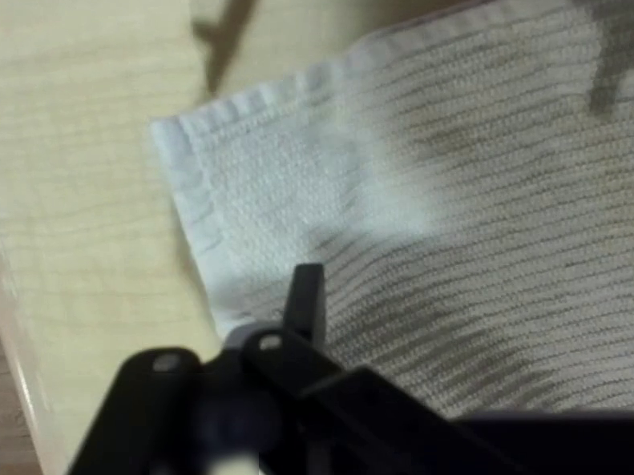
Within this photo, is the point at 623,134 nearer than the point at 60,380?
Yes

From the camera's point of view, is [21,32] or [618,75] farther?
[21,32]

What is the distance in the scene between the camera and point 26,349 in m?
0.29

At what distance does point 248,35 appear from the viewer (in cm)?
22.5

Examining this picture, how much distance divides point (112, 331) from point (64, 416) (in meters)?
0.06

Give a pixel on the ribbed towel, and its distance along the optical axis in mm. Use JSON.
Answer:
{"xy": [462, 140], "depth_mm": 214}

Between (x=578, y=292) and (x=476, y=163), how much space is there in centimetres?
6.5

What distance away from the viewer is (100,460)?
8.9 centimetres

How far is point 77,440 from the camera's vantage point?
0.997 ft

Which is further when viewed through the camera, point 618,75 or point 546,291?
point 546,291

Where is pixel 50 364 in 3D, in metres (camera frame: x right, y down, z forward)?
(-0.124, 0.060, 0.292)

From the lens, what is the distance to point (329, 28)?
219mm

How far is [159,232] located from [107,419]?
0.549 ft

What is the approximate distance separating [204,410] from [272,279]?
0.14 metres

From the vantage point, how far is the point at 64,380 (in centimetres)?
29.4

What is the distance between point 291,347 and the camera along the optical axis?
11.1 centimetres

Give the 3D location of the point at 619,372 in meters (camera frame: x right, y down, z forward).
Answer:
(0.120, 0.054, 0.224)

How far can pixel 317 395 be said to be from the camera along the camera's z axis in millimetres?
93
